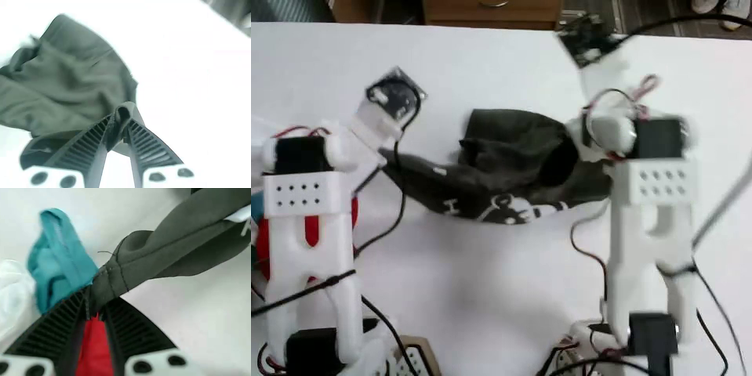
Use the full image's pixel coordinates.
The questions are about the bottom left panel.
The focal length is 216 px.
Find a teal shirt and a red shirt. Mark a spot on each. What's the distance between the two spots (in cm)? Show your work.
Teal shirt: pixel (58, 256), depth ≈ 24.4 cm
Red shirt: pixel (91, 347), depth ≈ 23.7 cm
Gap in the image plane ≈ 10.7 cm
Depth gap = 24.4 - 23.7 = 0.7 cm
Distance = √(gap in the image plane² + depth gap²) = √(10.7² + 0.7²) = 10.7 cm
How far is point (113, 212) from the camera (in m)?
0.254
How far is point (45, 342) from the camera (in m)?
0.086
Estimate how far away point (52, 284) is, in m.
0.254
